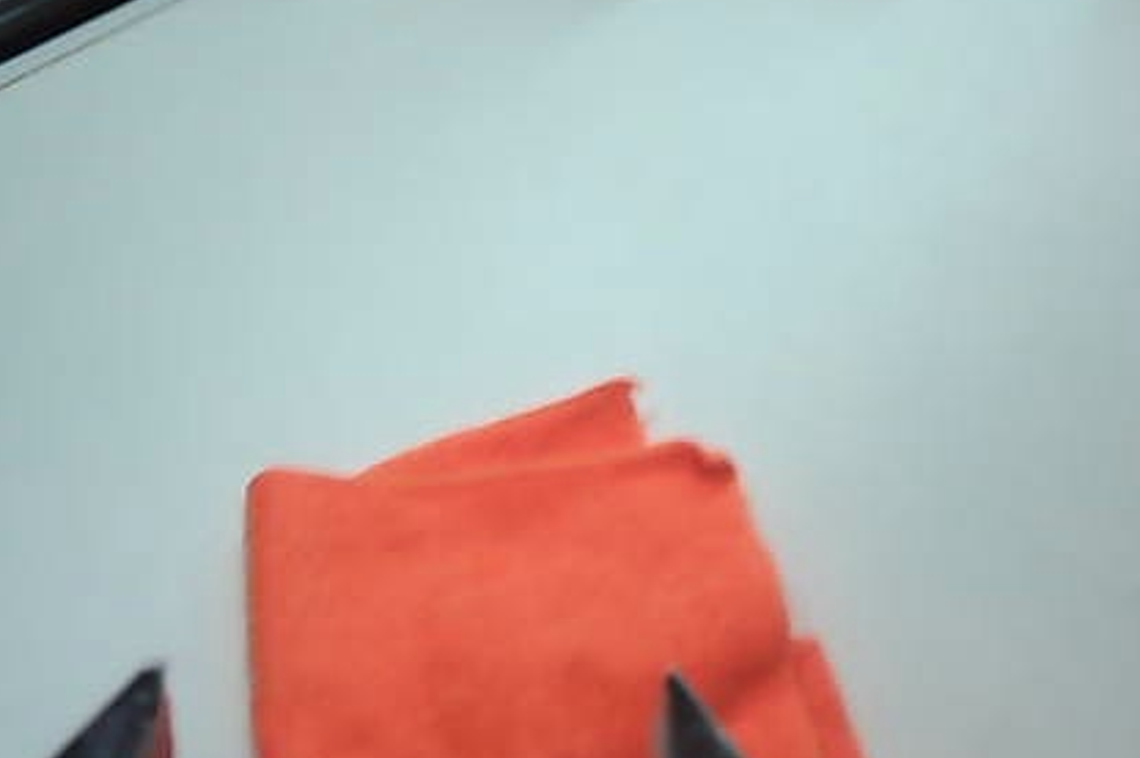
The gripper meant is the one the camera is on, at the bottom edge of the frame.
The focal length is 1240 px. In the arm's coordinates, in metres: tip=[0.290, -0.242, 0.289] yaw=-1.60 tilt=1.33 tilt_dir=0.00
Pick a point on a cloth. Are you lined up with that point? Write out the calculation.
Cloth: pixel (506, 635)
Spot straight below the gripper: below the picture
Offset right in the picture ≈ -0.019 m
Offset up in the picture ≈ 0.134 m
Picture right, in the arm's axes = (cos(yaw), sin(yaw)) = (cos(-1.60), sin(-1.60)) = (-0.029, -1.000)
Picture up, in the arm's axes = (-sin(yaw), cos(yaw)) = (1.000, -0.029)
Move = offset right × picture right + offset up × picture up = -0.019 × (-0.029, -1.000) + 0.134 × (1.000, -0.029) = (0.135, 0.015) m
Goal = tip + move = (0.290, -0.242) + (0.135, 0.015) = (0.425, -0.227) m
Distance to move = √(0.135² + 0.015²) = 0.136 m
Lined up (within 0.02 m)? 0.136 ≥ 0.02, so no
